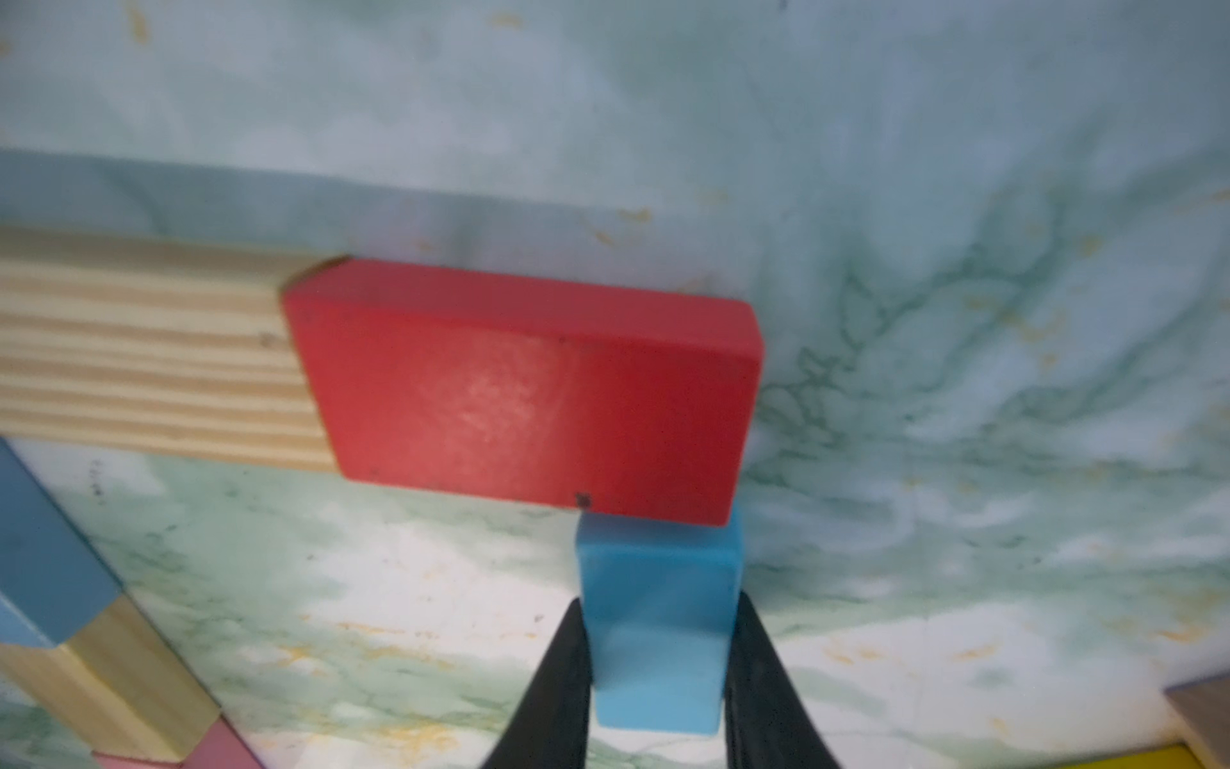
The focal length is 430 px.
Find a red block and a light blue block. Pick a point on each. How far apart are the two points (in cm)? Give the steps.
Red block: pixel (561, 393), depth ≈ 5.6 cm
Light blue block: pixel (660, 572), depth ≈ 7.4 cm
Gap in the image plane ≈ 3.2 cm
Depth gap = 7.4 − 5.6 = 1.8 cm
Straight-line distance = √(gap in the image plane² + depth gap²) = √(3.2² + 1.8²) = 3.7 cm
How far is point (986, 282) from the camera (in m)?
0.060
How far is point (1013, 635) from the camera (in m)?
0.095
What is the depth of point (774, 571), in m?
0.091
